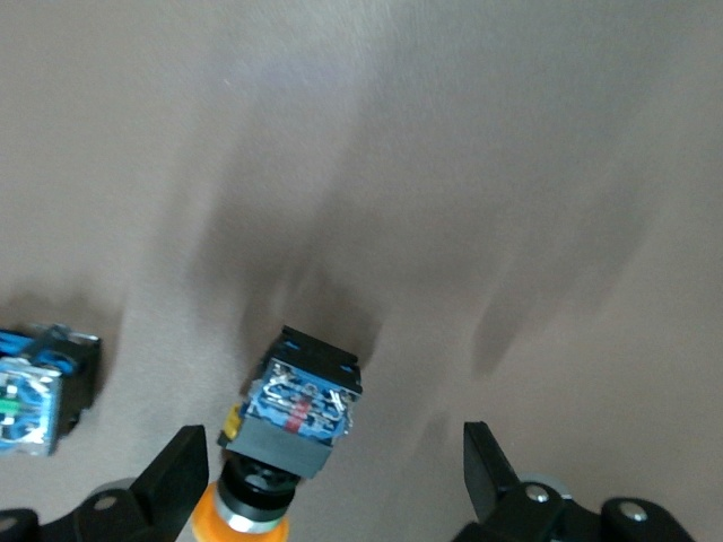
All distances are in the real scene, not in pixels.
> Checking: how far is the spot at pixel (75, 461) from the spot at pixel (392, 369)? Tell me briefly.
13.7 cm
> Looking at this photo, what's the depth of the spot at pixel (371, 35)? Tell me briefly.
14.1 cm or so.
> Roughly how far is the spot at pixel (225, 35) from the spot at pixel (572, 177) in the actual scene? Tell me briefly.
Looks like 12.8 cm.
